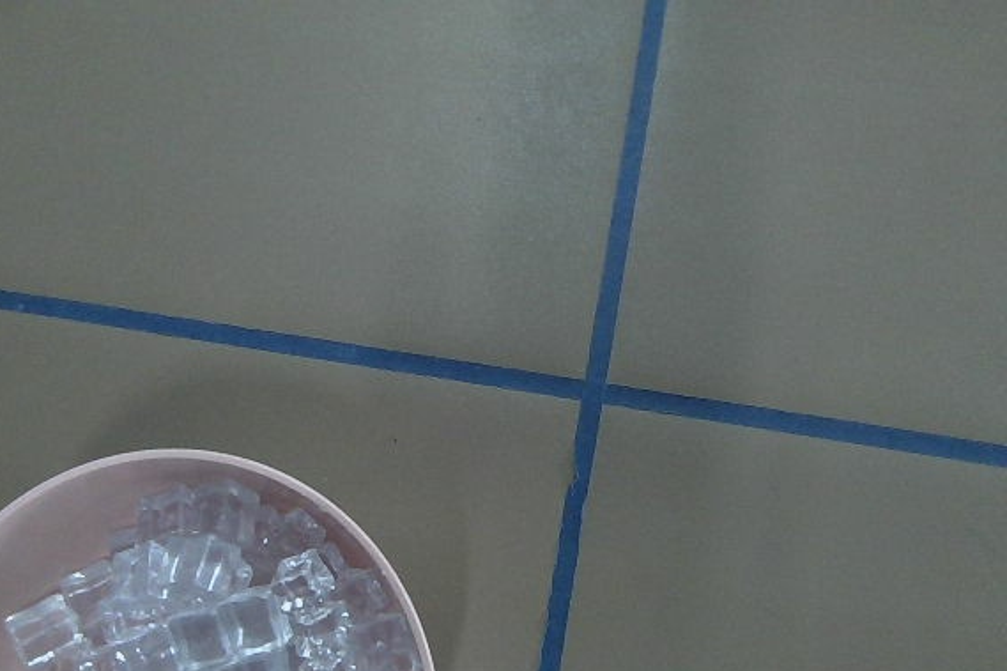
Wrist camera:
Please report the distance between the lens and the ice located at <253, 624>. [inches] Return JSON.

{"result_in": 13.0}

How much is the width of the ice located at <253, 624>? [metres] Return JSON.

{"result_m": 0.025}

